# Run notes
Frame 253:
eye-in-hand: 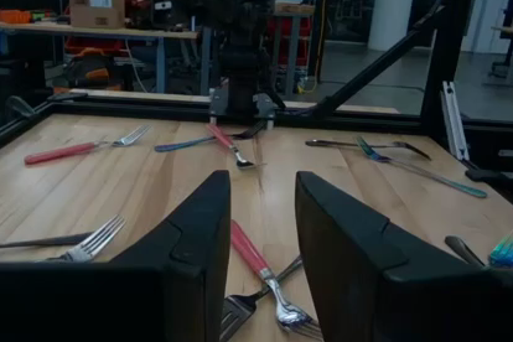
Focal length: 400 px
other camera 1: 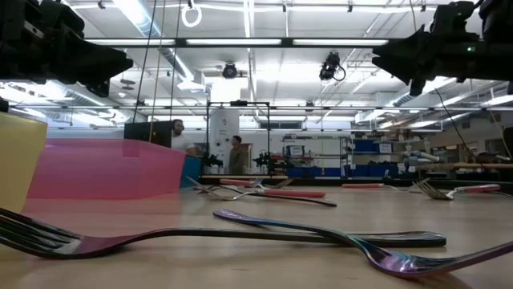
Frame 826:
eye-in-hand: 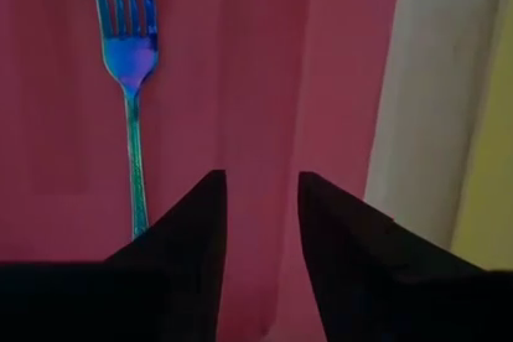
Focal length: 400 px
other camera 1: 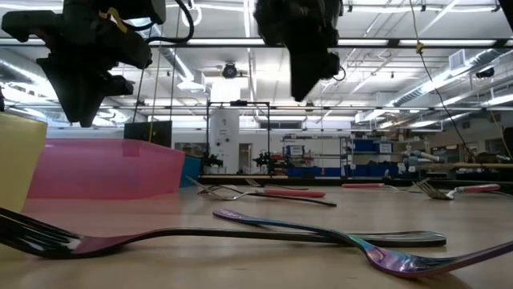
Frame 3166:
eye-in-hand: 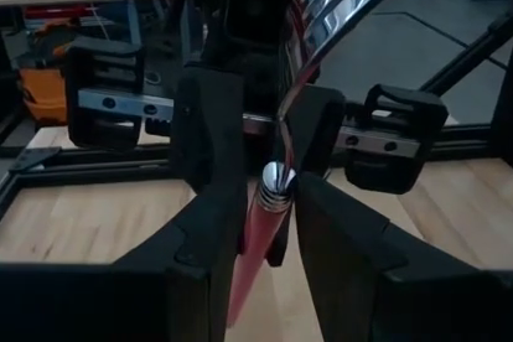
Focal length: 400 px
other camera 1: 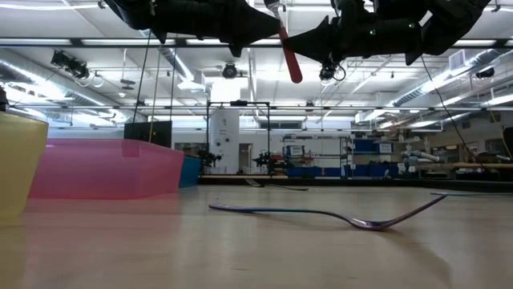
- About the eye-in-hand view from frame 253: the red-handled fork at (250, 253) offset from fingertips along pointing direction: 22.7 cm.
